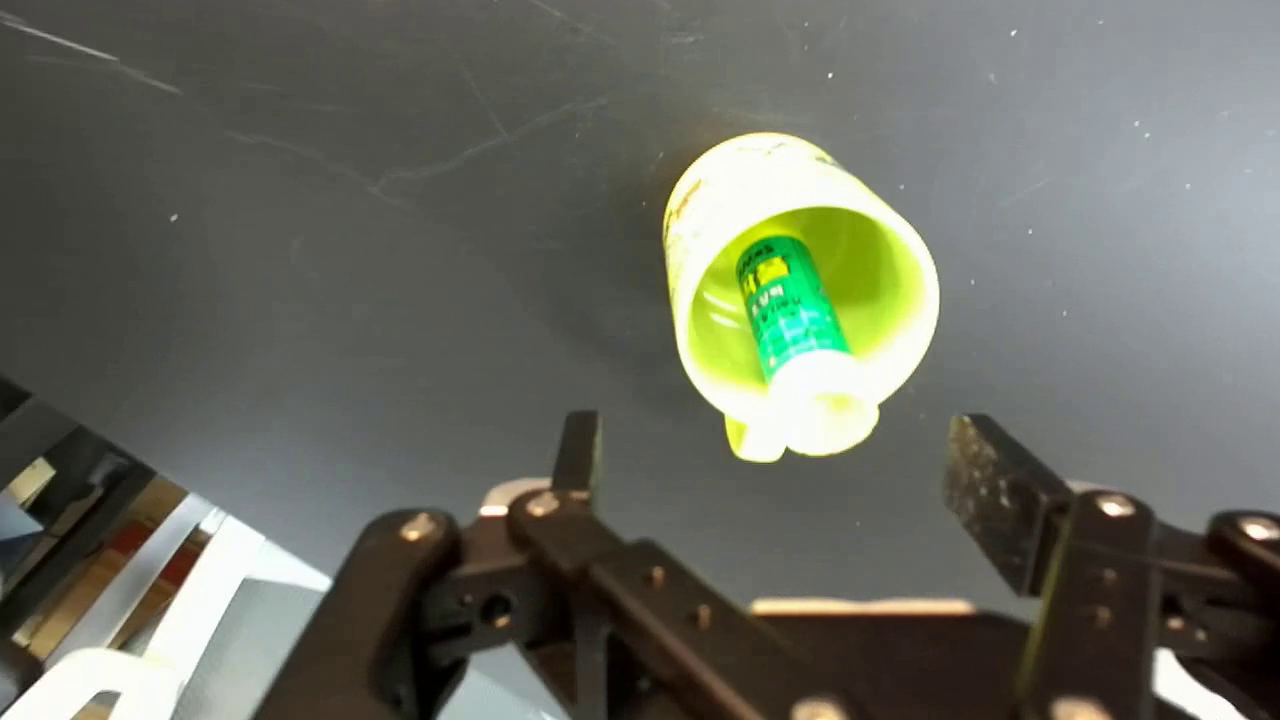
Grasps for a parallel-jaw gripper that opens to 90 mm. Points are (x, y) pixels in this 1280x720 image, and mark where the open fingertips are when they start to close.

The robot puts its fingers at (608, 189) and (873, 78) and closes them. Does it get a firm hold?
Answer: No

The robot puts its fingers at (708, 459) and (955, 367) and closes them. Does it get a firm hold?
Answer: No

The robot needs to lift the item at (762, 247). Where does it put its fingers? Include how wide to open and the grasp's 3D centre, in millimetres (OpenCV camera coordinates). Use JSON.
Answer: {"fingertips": [[678, 368], [936, 244]], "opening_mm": 90, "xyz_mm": [51, -18, 236]}

